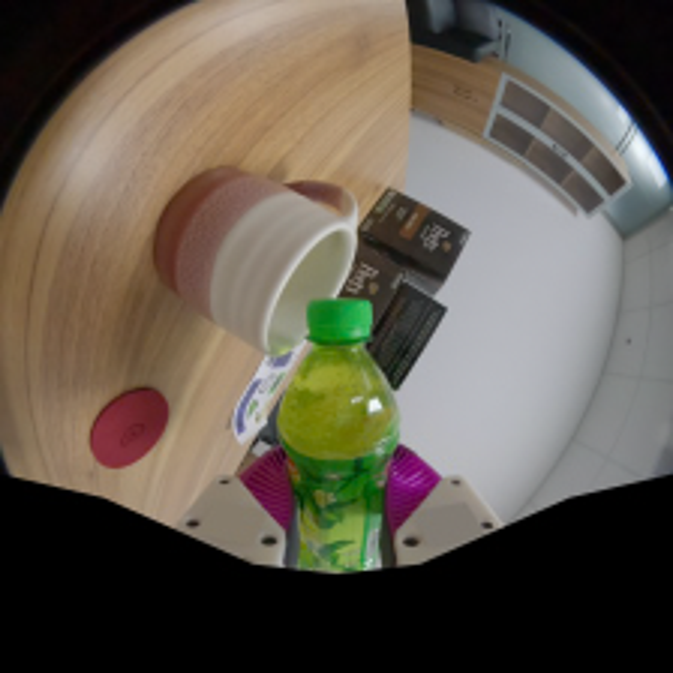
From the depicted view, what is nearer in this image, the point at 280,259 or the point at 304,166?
the point at 280,259

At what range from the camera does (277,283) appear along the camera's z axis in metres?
0.088

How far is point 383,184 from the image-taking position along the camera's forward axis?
1.097 ft

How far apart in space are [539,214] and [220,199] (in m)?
2.235

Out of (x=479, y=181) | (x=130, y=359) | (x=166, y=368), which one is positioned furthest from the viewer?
(x=479, y=181)

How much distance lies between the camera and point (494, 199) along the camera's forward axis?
1.466m

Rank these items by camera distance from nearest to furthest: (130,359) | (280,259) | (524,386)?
(280,259)
(130,359)
(524,386)

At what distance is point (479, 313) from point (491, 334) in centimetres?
15.5

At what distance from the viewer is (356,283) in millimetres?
340

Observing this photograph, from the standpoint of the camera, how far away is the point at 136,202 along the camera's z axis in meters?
0.079

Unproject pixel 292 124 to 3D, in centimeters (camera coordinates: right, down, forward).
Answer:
(-3.0, -13.9, 12.9)

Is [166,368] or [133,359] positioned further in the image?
[166,368]

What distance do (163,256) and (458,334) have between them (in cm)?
160.8

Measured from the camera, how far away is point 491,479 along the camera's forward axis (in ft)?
4.577

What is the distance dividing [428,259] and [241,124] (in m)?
0.293

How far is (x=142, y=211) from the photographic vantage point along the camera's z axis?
8.5 centimetres

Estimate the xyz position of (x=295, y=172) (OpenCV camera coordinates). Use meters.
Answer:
(-0.032, -0.122, 0.169)

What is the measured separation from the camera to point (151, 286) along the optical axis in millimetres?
117

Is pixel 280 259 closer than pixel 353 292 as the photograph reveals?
Yes

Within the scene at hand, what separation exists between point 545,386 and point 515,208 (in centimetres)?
129.6

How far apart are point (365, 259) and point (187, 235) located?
274 mm

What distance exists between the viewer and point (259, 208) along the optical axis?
0.305 ft

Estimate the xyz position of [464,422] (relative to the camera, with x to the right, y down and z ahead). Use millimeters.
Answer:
(792, 547, 1452)
